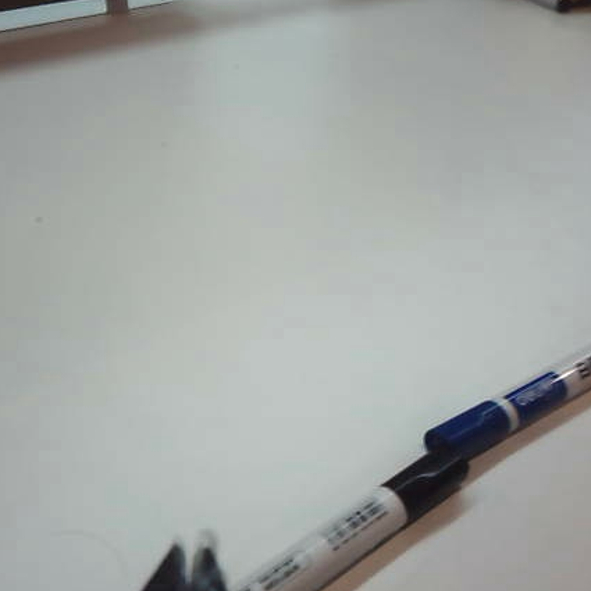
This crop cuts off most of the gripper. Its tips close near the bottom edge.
Input: distance gripper fingertips→the black cap at x=423, y=484?
Output: 14.4 centimeters
Input: How far left/right must the TCP travel to sit in line with the blue marker at x=481, y=427?
Output: right 9.4 centimeters
Input: How far away along the pointing direction is the blue marker at x=481, y=427 from the gripper fingertips?
Output: 12.4 centimeters
